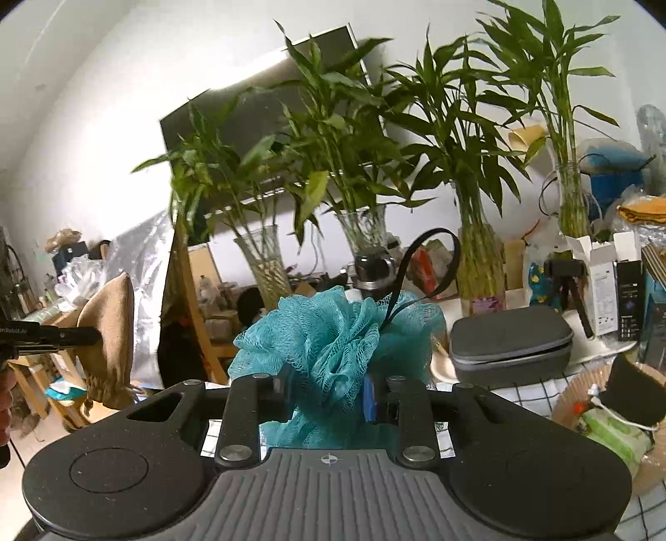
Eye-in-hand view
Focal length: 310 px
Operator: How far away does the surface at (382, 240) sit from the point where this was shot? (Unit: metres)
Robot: Around 0.606 m.
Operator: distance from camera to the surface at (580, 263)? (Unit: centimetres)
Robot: I'd estimate 40.6 cm.
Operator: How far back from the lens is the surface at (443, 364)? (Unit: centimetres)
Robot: Its depth is about 52.3 cm.
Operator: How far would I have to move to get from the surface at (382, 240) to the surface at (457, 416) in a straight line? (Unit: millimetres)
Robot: Around 553 mm.
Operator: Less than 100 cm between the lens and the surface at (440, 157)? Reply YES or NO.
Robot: YES
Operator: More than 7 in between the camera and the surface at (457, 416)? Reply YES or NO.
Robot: NO
